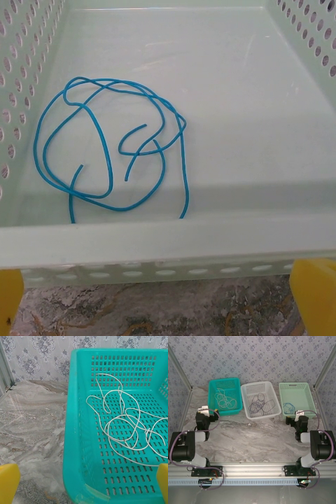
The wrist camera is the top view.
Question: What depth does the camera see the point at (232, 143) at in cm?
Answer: roughly 20.0 centimeters

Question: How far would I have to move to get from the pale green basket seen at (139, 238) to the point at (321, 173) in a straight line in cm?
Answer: roughly 16.0 centimeters

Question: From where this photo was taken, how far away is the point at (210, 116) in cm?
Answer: roughly 21.5 centimeters

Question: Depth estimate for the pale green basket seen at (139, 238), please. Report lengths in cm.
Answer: roughly 7.1 centimeters

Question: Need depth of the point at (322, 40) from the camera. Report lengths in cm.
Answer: roughly 23.9 centimeters

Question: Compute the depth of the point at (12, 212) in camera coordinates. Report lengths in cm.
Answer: roughly 15.7 centimeters

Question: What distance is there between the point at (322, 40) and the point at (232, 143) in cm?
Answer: roughly 13.1 centimeters

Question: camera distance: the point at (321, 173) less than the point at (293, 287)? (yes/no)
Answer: no

